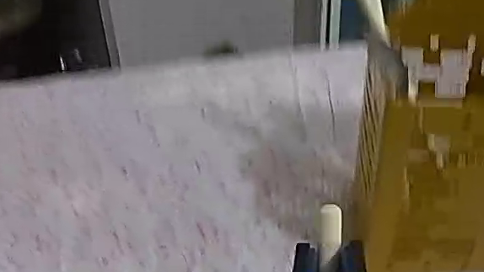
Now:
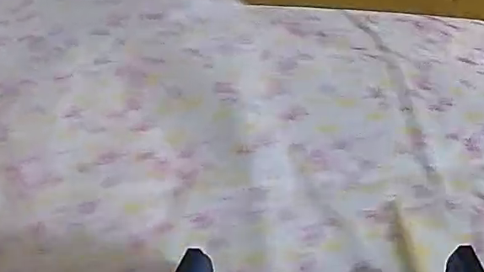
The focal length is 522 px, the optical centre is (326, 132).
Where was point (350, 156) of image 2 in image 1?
out of view
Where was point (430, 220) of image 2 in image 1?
out of view
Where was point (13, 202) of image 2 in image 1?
out of view
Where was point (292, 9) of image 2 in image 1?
out of view
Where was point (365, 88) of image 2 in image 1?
out of view
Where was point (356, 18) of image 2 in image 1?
out of view
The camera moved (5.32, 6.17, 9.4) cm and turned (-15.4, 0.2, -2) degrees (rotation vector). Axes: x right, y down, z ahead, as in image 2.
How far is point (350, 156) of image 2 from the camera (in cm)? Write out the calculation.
Same point in image 1: out of view, so can't triangulate
Depth ≈ 17.8 cm
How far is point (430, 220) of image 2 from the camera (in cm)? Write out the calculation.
Same point in image 1: out of view, so can't triangulate
Depth ≈ 16.6 cm
